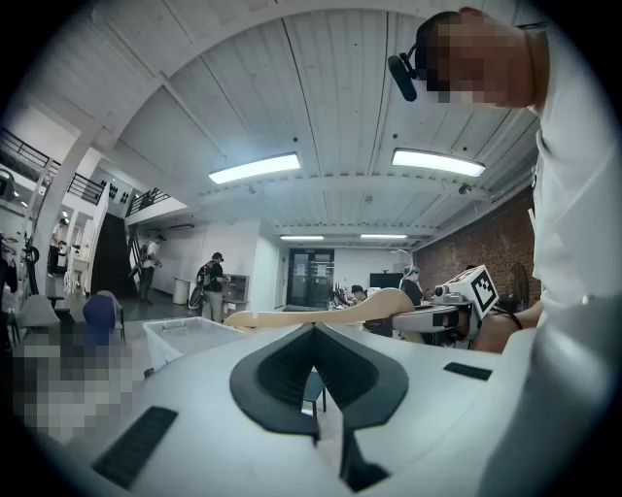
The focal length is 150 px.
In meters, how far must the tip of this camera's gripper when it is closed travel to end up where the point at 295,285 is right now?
5.46

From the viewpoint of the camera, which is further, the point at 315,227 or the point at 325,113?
the point at 315,227

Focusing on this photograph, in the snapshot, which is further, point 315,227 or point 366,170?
point 315,227

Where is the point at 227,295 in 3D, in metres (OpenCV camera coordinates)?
(-2.051, 1.176, 3.289)

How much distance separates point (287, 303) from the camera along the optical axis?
531.4 cm

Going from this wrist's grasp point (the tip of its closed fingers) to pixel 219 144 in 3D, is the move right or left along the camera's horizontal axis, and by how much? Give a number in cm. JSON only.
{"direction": "left", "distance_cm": 118.7}

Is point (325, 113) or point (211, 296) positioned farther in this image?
point (211, 296)

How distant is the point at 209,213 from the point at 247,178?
1.59 metres

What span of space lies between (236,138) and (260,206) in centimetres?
177.9

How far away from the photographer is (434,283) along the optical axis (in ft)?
11.13

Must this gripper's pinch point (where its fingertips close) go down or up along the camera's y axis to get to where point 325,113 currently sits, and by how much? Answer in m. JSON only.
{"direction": "up", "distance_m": 1.428}

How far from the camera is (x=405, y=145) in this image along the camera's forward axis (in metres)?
1.39

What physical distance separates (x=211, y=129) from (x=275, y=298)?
447.1 centimetres

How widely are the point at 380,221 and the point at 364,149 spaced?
7.651 feet

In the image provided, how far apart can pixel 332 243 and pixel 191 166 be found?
4.47 meters

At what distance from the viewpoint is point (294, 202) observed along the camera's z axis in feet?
9.77

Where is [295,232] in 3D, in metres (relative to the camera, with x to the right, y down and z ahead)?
(-0.412, -0.469, 4.197)

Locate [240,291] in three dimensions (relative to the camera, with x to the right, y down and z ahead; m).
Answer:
(-1.668, 1.036, 3.247)

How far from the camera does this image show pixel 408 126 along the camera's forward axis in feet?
3.72

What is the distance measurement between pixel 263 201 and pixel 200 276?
6.867 ft

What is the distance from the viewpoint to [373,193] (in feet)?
8.08

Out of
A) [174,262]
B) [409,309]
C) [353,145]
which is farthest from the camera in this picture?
[174,262]

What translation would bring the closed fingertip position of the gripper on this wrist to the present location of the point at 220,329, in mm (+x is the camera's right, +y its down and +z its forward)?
(-597, 478, 689)

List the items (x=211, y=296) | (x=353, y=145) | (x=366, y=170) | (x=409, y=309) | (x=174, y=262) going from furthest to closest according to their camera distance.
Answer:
(x=174, y=262)
(x=211, y=296)
(x=366, y=170)
(x=353, y=145)
(x=409, y=309)

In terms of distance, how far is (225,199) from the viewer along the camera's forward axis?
2.54 metres

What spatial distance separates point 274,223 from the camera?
162.18 inches

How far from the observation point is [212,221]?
399.9 centimetres
